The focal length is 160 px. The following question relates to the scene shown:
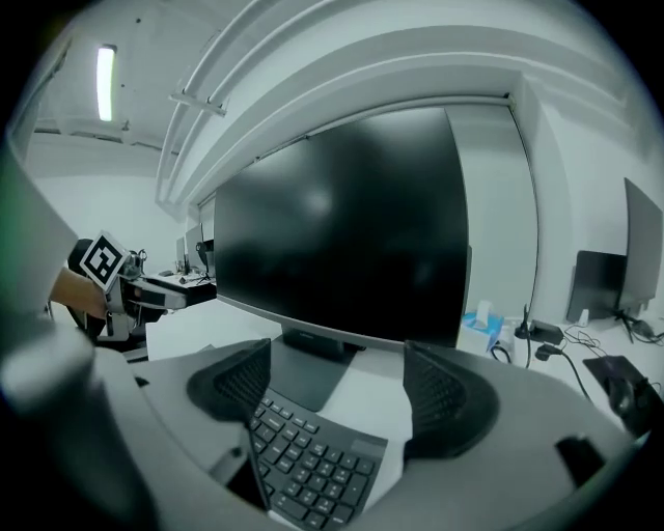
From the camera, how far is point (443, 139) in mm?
137

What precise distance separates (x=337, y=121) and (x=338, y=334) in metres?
1.113

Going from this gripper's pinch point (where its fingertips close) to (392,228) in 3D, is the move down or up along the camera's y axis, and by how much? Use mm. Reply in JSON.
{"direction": "up", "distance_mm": 95}

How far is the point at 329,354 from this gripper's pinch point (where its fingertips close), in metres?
0.262

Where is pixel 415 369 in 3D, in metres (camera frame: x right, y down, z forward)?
(0.043, 0.056, 0.069)

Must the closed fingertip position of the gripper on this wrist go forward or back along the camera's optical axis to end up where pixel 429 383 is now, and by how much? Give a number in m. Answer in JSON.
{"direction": "back", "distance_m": 0.050}

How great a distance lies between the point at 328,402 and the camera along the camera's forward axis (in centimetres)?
21.3

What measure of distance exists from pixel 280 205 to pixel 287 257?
0.090 meters

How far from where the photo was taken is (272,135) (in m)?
0.888

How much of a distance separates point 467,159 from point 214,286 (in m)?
1.539

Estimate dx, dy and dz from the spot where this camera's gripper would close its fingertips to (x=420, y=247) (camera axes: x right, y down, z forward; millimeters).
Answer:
(104, -72, 57)

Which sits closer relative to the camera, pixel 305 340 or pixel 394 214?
pixel 394 214

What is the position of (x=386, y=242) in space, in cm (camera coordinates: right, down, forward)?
(6.2, -2.6, 18.1)

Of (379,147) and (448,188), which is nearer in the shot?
(448,188)

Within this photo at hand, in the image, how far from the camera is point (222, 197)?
0.348 meters

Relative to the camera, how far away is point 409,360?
0.251ft

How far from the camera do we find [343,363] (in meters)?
0.300

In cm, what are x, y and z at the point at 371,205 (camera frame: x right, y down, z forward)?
(4.6, -7.2, 18.5)

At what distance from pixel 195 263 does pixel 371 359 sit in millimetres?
1650

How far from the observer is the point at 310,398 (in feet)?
0.695

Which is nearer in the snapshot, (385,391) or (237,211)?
(385,391)

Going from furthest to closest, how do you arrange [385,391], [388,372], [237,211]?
[237,211], [388,372], [385,391]

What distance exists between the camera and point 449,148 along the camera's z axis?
0.446 feet

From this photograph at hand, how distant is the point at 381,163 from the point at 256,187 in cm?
24.1

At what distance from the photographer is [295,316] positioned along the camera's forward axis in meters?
0.254

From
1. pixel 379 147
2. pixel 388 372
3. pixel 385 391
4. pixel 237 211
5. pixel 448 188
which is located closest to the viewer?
pixel 448 188
